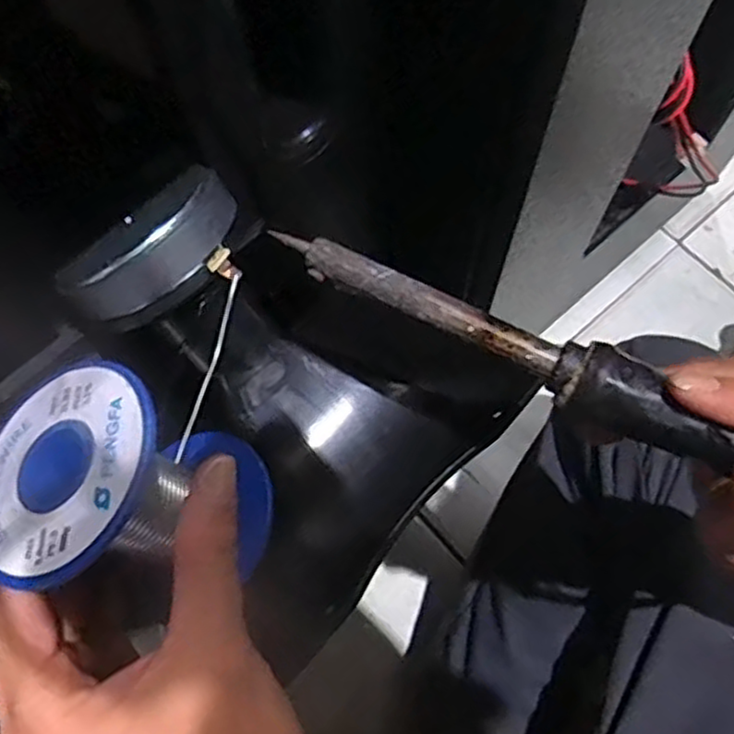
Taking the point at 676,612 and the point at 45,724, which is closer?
the point at 45,724

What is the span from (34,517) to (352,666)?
1.556ft

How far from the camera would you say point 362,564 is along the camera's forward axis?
300mm

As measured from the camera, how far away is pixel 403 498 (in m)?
0.313

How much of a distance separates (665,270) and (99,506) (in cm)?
68.8

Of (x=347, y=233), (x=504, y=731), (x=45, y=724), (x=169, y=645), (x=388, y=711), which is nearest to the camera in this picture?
(x=45, y=724)

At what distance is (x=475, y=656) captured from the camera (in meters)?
0.515

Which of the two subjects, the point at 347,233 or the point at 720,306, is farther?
the point at 720,306

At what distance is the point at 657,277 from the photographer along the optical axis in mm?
739

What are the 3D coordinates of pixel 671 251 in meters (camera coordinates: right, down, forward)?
(0.318, -0.120, 0.747)

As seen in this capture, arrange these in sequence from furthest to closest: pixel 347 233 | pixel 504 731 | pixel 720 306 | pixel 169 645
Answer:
pixel 720 306, pixel 504 731, pixel 347 233, pixel 169 645

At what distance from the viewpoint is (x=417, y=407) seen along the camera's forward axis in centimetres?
33.2

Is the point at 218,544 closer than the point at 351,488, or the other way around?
the point at 218,544

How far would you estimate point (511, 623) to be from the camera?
1.637 ft

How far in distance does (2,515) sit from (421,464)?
17.4cm

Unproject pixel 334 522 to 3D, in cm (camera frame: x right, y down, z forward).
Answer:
(-1.4, 6.7, 31.0)

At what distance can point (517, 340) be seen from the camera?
0.790ft

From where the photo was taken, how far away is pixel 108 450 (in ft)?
0.623

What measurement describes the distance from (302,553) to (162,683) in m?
0.106

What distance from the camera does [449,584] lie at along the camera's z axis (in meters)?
0.641

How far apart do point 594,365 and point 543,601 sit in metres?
0.303

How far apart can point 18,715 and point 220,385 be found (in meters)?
0.157

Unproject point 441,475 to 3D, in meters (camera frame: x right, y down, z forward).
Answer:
(0.033, 0.048, 0.316)
